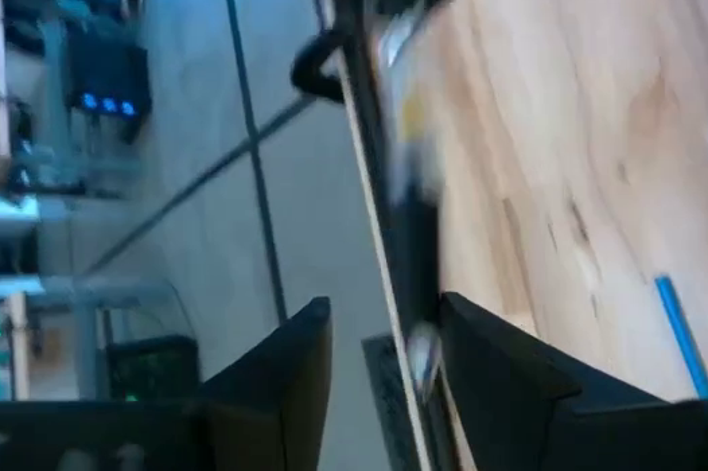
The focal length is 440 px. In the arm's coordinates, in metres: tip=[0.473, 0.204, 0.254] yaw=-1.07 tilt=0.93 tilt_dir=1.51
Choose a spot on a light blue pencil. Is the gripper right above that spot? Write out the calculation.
Light blue pencil: pixel (685, 334)
Where the gripper would land: (657, 292)
Error right in the picture: about 0.012 m
Error up in the picture: about -0.025 m
Picture right, in the arm's axes = (cos(yaw), sin(yaw)) = (cos(-1.07), sin(-1.07)) = (0.480, -0.877)
Picture up, in the arm's axes = (-sin(yaw), cos(yaw)) = (0.877, 0.480)
Move = error right * picture right + error up * picture up = 0.012 * (0.480, -0.877) + (-0.025) * (0.877, 0.480) = (-0.016, -0.023) m
Goal = tip + move = (0.473, 0.204) + (-0.016, -0.023) = (0.457, 0.181) m
Distance to move = sqrt((-0.016)^2 + (-0.023)^2) = 0.028 m
Lined up (within 0.02 m)? 0.028 >= 0.02, so no
